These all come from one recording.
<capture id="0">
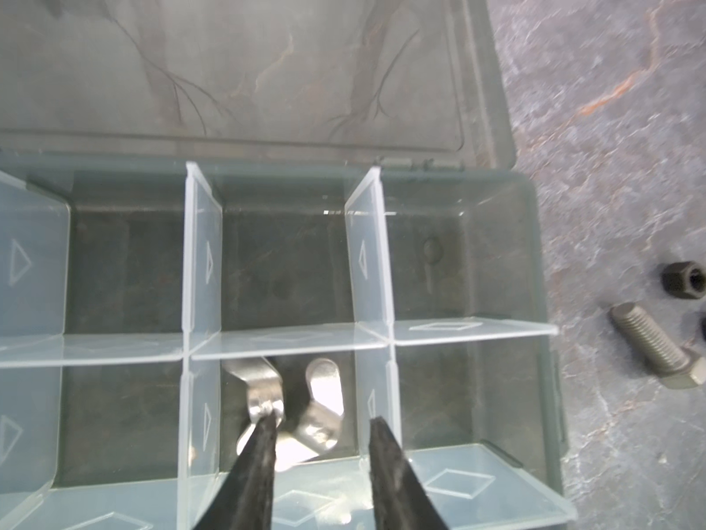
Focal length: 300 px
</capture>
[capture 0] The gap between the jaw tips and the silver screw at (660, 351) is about 0.223 m.
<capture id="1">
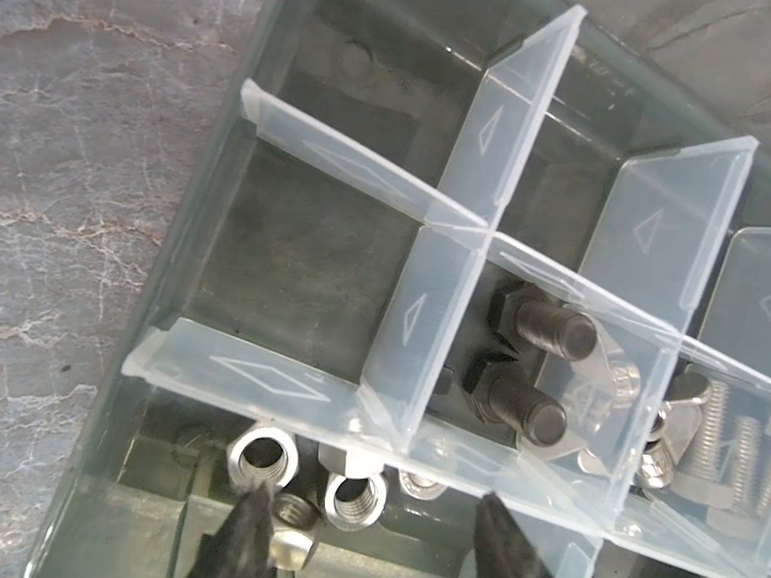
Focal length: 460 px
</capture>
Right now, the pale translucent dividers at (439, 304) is 0.056 m from the gripper tips.
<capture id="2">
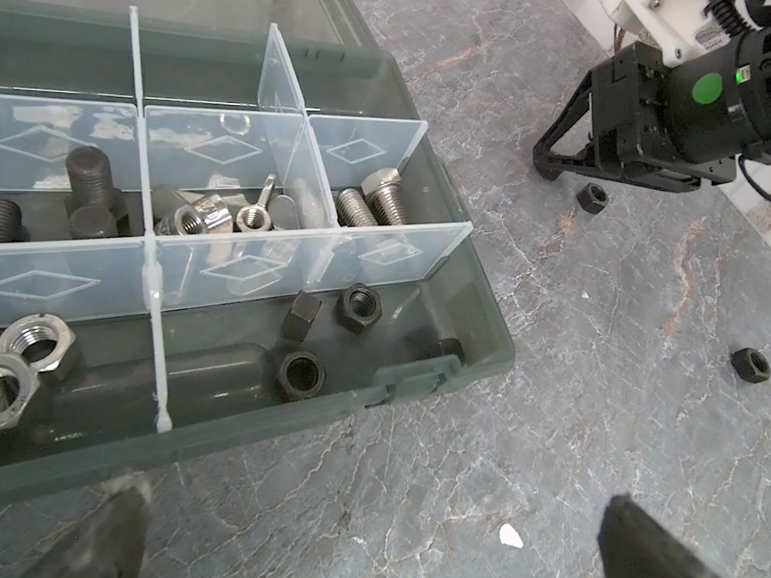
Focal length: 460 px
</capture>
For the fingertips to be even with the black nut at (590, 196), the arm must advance 0.277 m.
